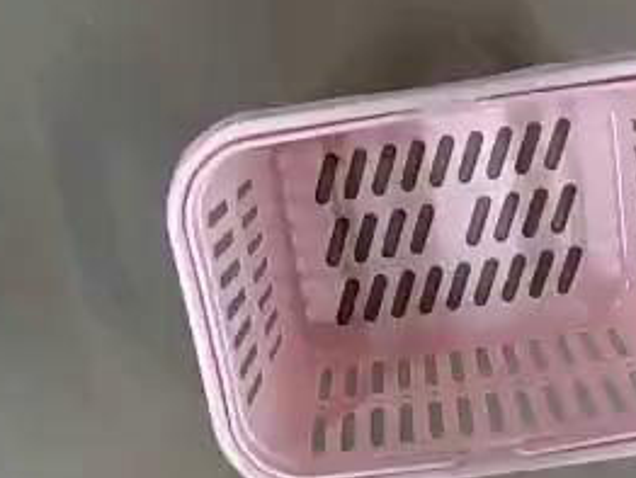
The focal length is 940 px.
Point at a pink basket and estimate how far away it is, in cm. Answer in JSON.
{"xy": [477, 277], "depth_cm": 61.3}
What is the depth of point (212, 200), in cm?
47.3
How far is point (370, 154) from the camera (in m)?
0.59
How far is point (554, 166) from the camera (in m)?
0.59
